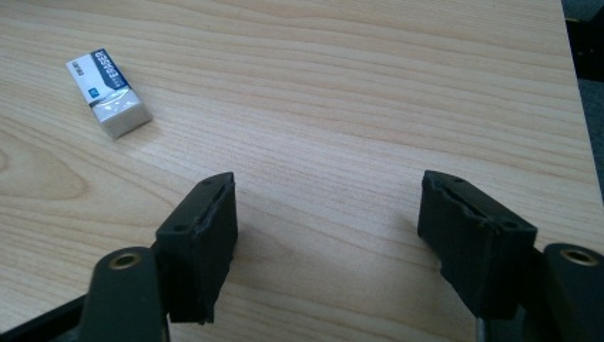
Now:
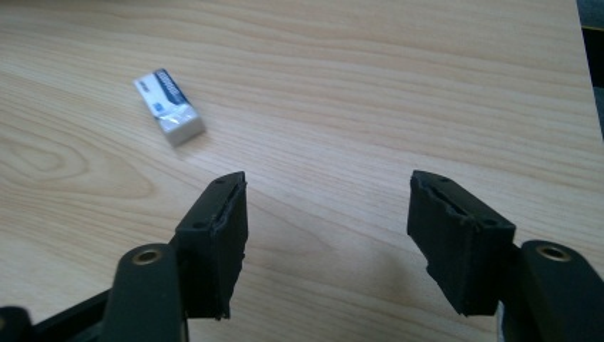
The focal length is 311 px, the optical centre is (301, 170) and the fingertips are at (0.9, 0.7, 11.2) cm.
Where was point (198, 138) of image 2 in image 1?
[143, 129]
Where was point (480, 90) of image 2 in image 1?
[458, 72]
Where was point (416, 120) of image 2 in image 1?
[389, 105]
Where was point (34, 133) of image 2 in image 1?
out of view
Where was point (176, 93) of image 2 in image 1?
[115, 76]
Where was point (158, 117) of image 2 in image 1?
[93, 104]
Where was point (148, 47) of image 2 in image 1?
[90, 26]
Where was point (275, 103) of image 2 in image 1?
[233, 88]
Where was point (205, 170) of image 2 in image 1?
[149, 165]
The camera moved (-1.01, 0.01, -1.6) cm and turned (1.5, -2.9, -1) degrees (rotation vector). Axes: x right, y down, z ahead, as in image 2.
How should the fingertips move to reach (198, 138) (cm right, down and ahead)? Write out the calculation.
Same point in image 1: (143, 129)
Lens distortion: small
Without the rotation = (143, 129) rotated by (-1.5, 2.9, 1) degrees = (163, 136)
Disparity in x = 163 − 198 = -35 px
Pixels from centre = 163 − 301 = -138 px
Depth = (focal length × move right − pixels from centre × move ahead) ÷ disparity = (311 × (-1.01) − (-138) × (-1.6)) ÷ (-35) = (-314.11 − 220.8) ÷ (-35) = -534.91 ÷ (-35) = 15.3 cm
Right of the camera = (x − centre x) × depth ÷ focal length = (198 − 301) × 15.3 ÷ 311 = -5.1 cm
Down from the camera = (y − centre y) × depth ÷ focal length = (138 − 170) × 15.3 ÷ 311 = -1.6 cm
From the fingertips = (right, down, depth) − fingertips = (-5.1, -1.6, 15.3) − (0.9, 0.7, 11.2) = (-6.0, -2.3, 4.1) cm
Between the fingers? no
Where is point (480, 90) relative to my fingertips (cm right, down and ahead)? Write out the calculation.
Same point in image 1: (458, 72)
Lens distortion: small
Without the rotation = (458, 72) rotated by (-1.5, 2.9, 1) degrees = (479, 81)
Disparity in y = 81 − 90 = -9 px, too small to triangulate
Depth ≈ 16.0 cm
Right of the camera = (x − centre x) × depth ÷ focal length = (480 − 301) × 16.0 ÷ 311 = 9.2 cm
Down from the camera = (y − centre y) × depth ÷ focal length = (90 − 170) × 16.0 ÷ 311 = -4.1 cm
From the fingertips = (right, down, depth) − fingertips = (9.2, -4.1, 16.0) − (0.9, 0.7, 11.2) = (8.3, -4.8, 4.8) cm
Between the fingers? no
